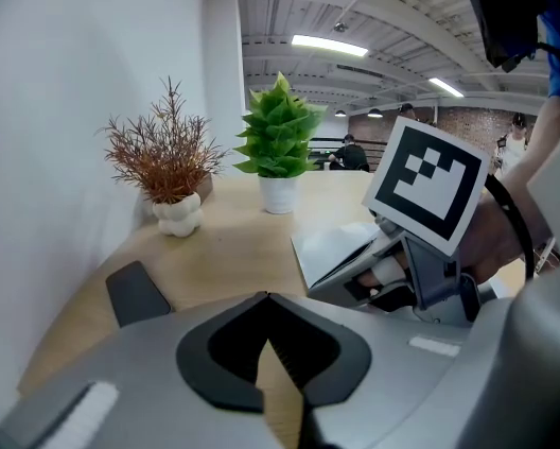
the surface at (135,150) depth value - 18.9 cm
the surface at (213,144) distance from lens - 115.1 cm
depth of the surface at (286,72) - 345.9 cm
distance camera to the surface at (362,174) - 81.6 cm
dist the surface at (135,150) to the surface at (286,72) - 533.6 cm
